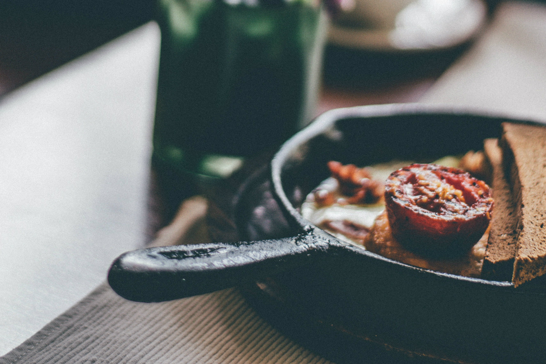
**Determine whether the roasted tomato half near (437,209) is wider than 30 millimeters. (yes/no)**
yes

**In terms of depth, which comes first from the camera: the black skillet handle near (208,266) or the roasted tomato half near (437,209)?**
the black skillet handle

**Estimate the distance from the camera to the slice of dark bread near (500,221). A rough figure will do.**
388 millimeters

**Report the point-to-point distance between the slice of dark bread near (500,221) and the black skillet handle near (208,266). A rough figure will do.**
171 millimeters

